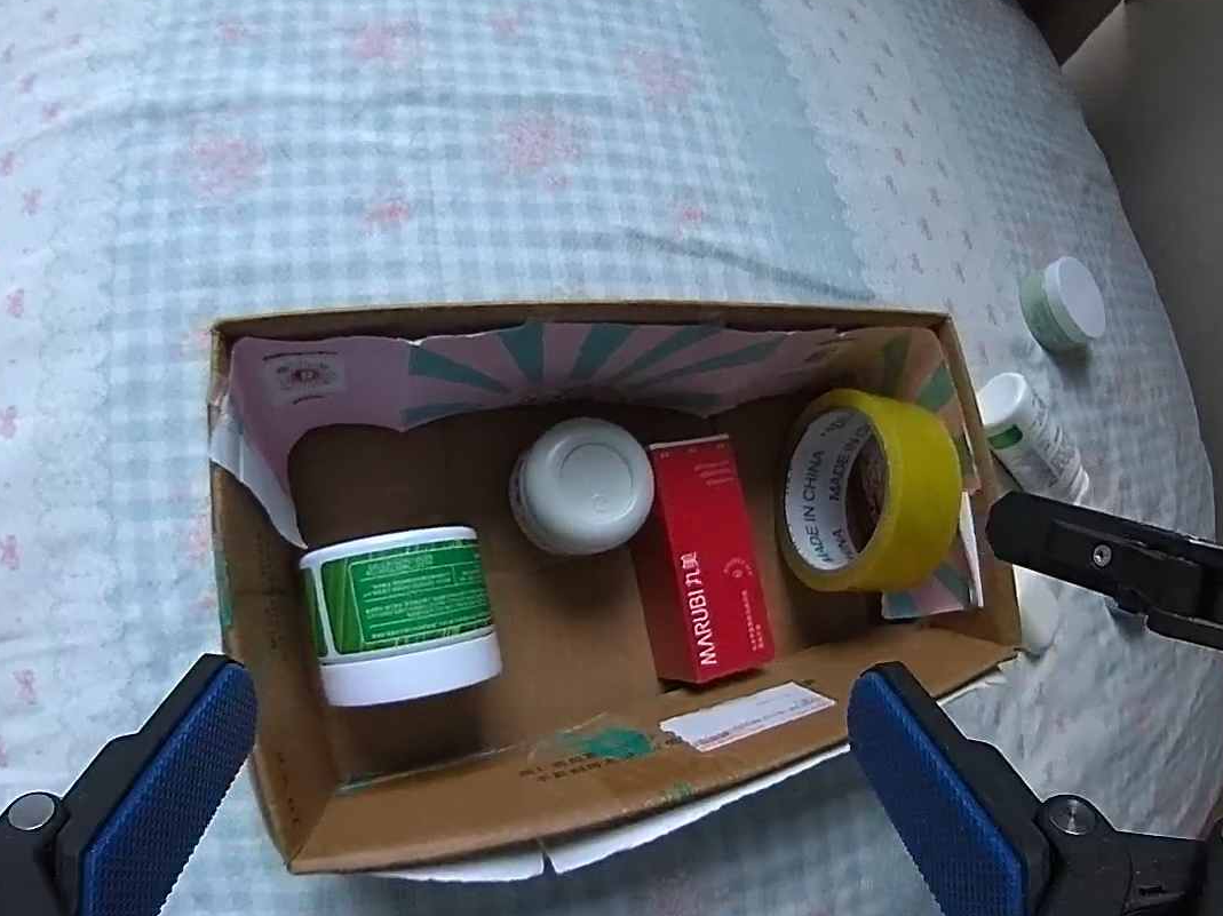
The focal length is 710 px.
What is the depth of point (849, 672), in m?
0.283
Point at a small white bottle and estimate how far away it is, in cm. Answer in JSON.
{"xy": [1027, 438], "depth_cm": 37.3}
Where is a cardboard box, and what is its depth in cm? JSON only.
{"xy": [557, 747], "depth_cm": 26.2}
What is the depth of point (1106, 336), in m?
0.474
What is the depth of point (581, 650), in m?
0.306
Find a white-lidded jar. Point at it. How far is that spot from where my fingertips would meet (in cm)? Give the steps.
Where the fingertips would meet: pixel (555, 648), depth ≈ 13.1 cm
White-lidded jar: pixel (584, 484), depth ≈ 27.8 cm
Ahead = object depth − fingertip depth = 27.8 − 13.1 = 14.7 cm
Right of the fingertips ≈ 1.1 cm
Down from the fingertips ≈ -2.7 cm
Total distance = √(ahead² + right² + down²) = √(14.7² + 1.1² + (-2.7)²) = 15.0 cm
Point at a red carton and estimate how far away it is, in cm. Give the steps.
Location: (698, 572)
Edge pixels: (672, 442), (718, 678)
Size in the image = √((718 − 672)² + (678 − 442)²) = 240 px
True size ≈ 10.3 cm
Depth = focal length × true size / size in the image = 710 × 10.3 / 240 = 30.5 cm
